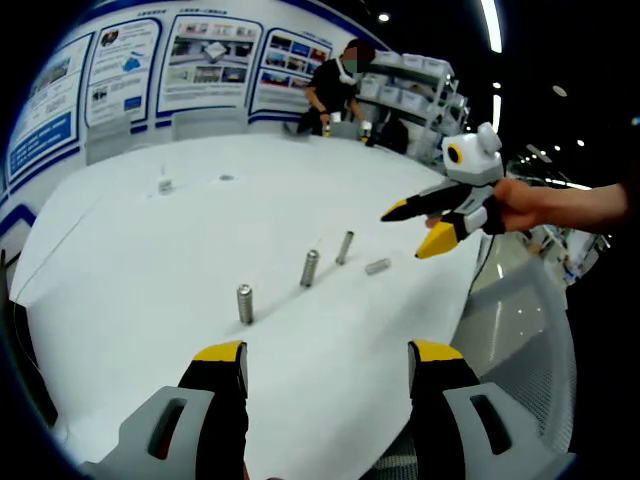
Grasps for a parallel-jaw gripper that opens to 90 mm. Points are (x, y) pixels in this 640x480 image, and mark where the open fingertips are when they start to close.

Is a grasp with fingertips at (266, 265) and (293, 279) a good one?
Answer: No

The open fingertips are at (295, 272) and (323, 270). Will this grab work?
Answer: Yes

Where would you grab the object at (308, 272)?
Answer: [[303, 259], [316, 282]]

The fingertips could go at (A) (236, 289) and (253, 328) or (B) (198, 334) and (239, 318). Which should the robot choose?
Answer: A

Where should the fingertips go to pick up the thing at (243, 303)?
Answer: [[235, 289], [257, 328]]

